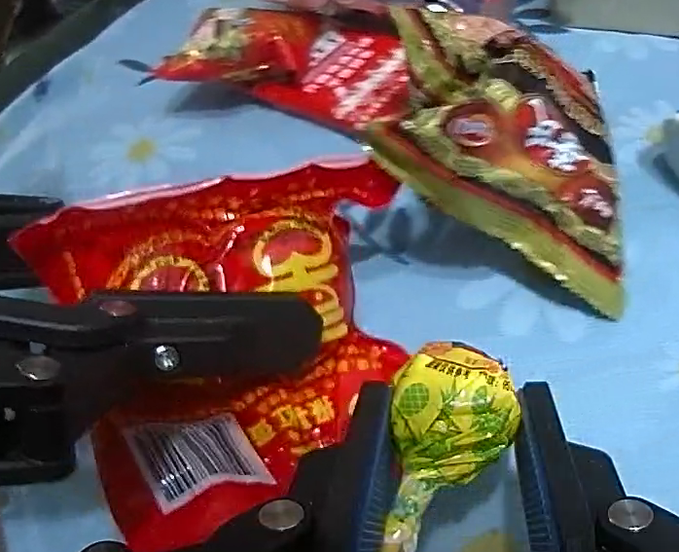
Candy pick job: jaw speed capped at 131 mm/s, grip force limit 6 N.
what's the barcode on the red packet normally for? scanning the product at checkout
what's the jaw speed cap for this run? The jaw speed is capped at 131 mm/s.
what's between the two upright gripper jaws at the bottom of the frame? a wrapped lollipop
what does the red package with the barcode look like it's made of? It looks like thin, shiny plastic film.
Please report the distance between the lens and the point at (234, 268). Use a full sentence. From the viewpoint of this photo, the point at (234, 268) is 13.8 centimetres away.
